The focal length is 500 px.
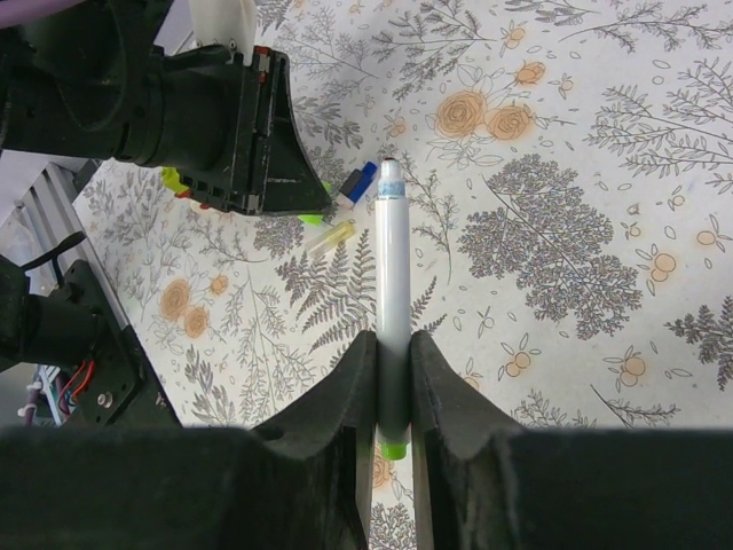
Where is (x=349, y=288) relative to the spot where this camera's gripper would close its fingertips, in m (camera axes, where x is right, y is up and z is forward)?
(-0.020, 0.010, 0.221)

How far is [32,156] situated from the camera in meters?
0.67

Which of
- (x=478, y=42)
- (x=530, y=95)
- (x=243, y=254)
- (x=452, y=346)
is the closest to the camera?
(x=452, y=346)

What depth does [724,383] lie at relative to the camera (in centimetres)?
23.4

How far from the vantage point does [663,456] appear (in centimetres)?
3.1

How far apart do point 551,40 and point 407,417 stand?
1.043ft

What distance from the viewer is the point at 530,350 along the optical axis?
28.8 centimetres

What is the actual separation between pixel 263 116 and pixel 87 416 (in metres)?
0.35

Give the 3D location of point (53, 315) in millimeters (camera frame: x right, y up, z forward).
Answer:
(-284, -37, 464)

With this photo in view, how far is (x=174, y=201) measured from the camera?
515 mm

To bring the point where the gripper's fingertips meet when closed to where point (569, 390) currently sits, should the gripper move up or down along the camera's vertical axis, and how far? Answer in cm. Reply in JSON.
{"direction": "down", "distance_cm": 4.5}

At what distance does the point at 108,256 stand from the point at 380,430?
512mm

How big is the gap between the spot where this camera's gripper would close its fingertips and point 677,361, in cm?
18.4

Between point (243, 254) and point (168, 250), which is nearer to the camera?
point (243, 254)

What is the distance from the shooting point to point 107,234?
56.4 cm

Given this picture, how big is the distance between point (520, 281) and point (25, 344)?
1.380 feet

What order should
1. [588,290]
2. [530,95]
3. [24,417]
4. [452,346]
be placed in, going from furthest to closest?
[24,417], [530,95], [452,346], [588,290]

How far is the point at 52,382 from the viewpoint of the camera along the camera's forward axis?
0.53 metres

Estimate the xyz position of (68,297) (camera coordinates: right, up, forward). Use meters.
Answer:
(-0.313, -0.024, 0.538)

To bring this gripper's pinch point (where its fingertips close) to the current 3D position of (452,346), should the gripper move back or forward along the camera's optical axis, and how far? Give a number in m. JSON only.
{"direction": "forward", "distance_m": 0.166}

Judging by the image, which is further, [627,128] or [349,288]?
[349,288]

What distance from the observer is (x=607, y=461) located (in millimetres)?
31

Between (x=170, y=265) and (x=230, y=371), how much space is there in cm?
14.4

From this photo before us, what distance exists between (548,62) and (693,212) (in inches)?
5.78

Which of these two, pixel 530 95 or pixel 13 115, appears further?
pixel 530 95

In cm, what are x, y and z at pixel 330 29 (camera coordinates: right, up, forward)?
(-3.3, 23.1, 46.9)

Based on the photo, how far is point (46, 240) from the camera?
62.8cm
